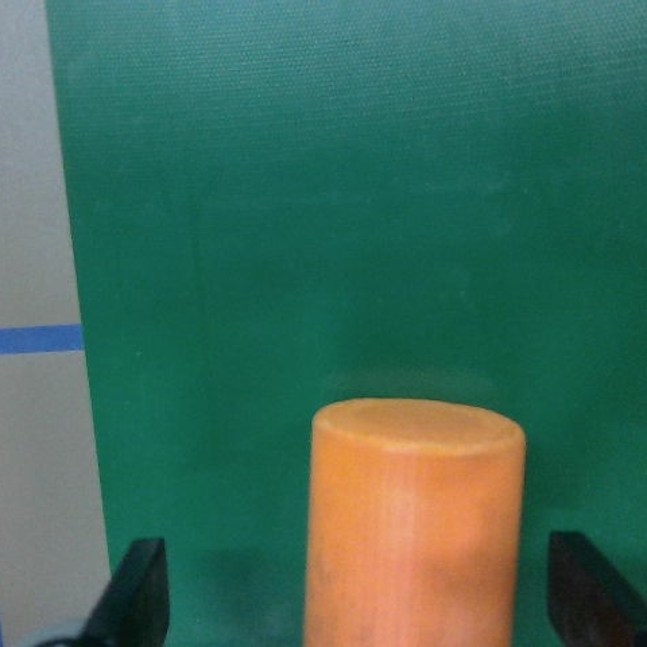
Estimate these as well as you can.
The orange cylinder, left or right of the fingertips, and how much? 1.0 cm right
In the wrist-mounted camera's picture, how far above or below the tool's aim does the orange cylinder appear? 3.0 cm up
